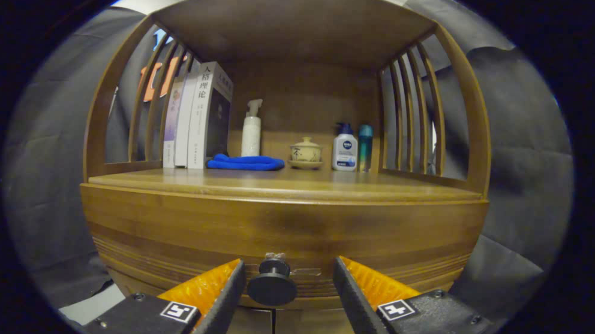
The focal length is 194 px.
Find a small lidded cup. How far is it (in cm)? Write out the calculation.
Pixel: (305, 151)
Edges: (291, 151), (321, 154)
Size in pixels = sqrt((321 - 291)^2 + (154 - 151)^2) = 30 px
True size: about 6.9 cm
Distance = focal length * true size / size in pixels = 194 * 6.9 / 30 = 44.6 cm
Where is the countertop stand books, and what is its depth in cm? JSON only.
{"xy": [197, 116], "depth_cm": 33.8}
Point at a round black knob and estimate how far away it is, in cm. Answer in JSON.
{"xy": [272, 285], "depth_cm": 11.3}
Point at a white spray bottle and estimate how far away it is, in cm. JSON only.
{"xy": [251, 130], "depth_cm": 46.0}
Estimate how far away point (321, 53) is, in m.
0.404
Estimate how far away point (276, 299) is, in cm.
11.4
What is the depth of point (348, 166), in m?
0.464
